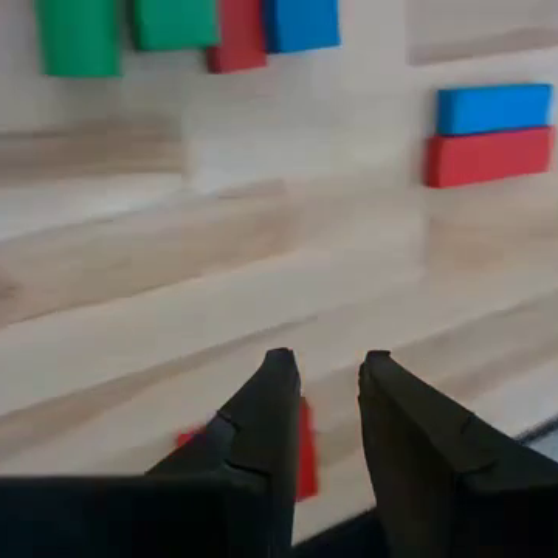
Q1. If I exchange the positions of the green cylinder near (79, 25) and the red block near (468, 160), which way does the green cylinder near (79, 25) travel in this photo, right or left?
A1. right

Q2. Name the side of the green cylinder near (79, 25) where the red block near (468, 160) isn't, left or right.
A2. left

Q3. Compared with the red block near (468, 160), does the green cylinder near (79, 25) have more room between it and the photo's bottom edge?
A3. yes

